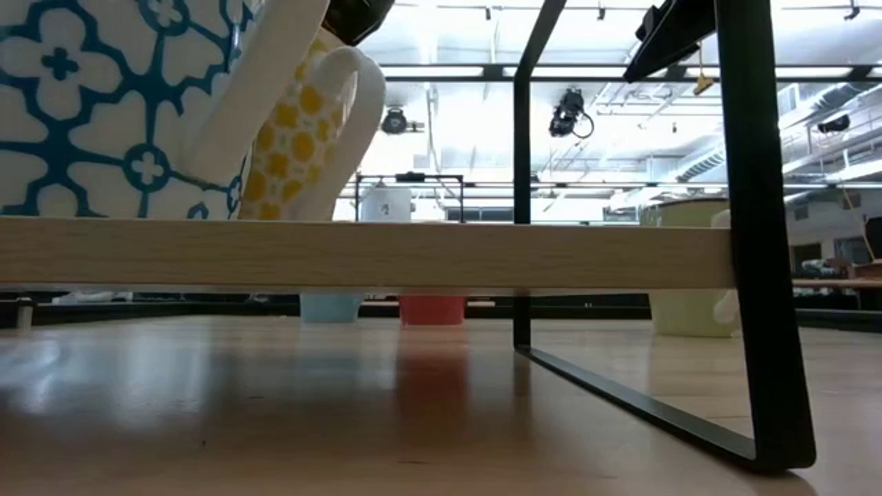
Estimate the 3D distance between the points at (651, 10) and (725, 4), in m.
0.081
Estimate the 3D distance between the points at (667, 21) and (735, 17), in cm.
4.8
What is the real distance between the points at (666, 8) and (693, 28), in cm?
7.1
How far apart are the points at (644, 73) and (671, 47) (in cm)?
4.2
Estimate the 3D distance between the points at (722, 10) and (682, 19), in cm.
2.8
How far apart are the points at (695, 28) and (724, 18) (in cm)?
2.0
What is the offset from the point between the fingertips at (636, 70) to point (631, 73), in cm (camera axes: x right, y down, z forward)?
0.3, -0.4, 1.5
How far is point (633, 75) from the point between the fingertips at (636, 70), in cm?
1.6
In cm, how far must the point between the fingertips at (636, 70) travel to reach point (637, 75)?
1.7
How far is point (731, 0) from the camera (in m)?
0.344
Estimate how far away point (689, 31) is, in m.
0.362
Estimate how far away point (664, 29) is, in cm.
36.6
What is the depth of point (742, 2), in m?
0.338
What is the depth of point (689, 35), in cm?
36.2
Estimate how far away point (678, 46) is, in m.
0.366
